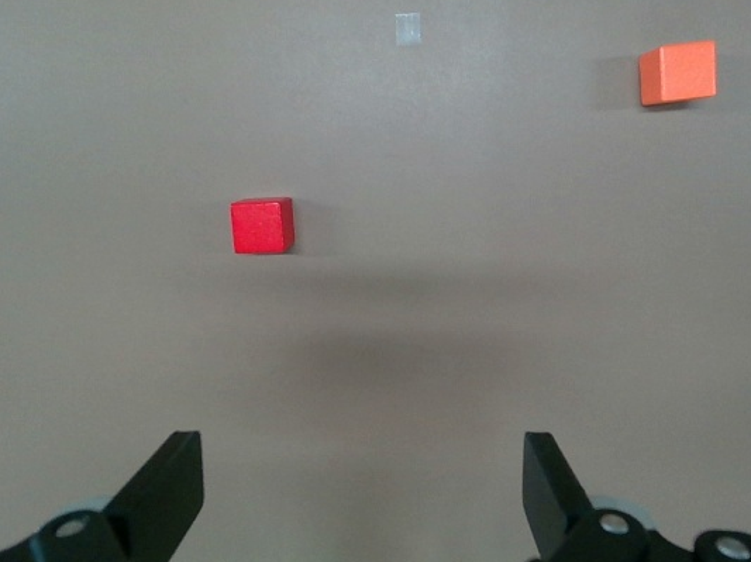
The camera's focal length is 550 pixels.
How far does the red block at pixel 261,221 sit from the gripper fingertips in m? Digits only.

0.386

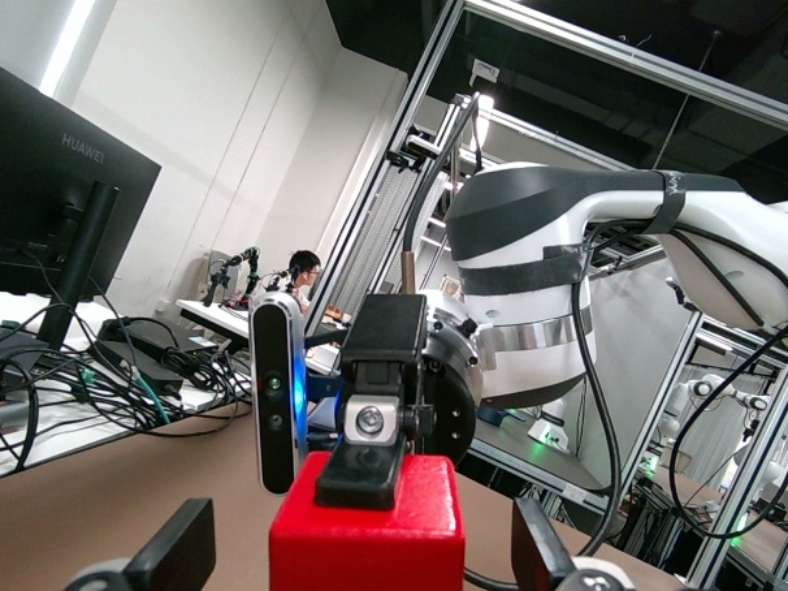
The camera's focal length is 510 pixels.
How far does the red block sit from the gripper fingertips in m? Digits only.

0.035

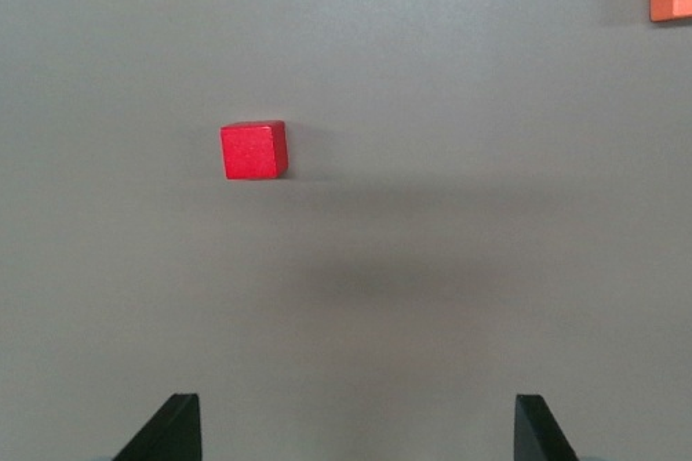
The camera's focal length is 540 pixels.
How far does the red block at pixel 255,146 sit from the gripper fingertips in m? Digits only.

0.369

